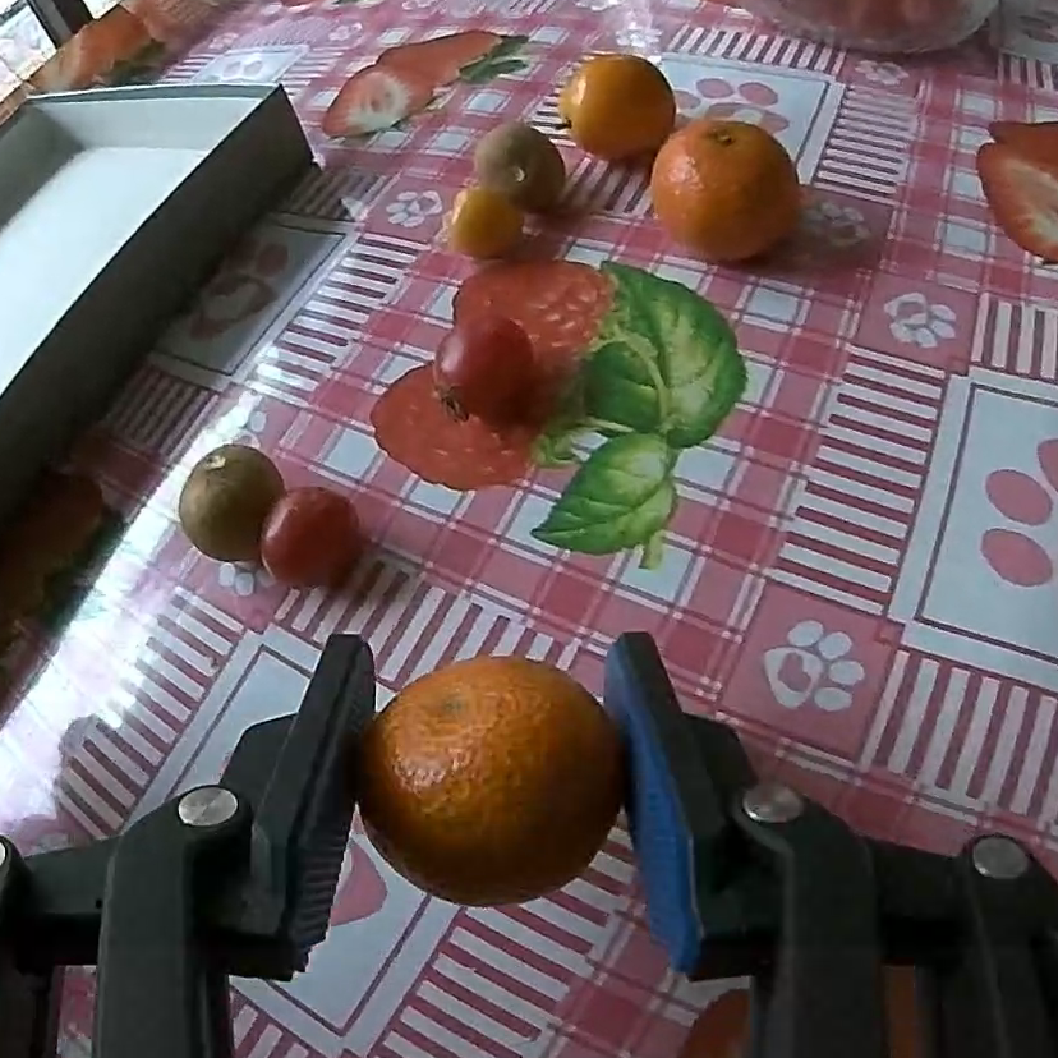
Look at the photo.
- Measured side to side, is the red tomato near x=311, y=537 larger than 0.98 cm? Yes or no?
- yes
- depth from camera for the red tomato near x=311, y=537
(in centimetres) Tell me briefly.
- Roughly 16.4 cm.
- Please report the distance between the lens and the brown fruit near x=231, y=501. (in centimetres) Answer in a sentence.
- It's about 16.7 cm away.
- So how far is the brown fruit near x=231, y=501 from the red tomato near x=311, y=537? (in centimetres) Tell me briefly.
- Best guess: 2.1 cm.
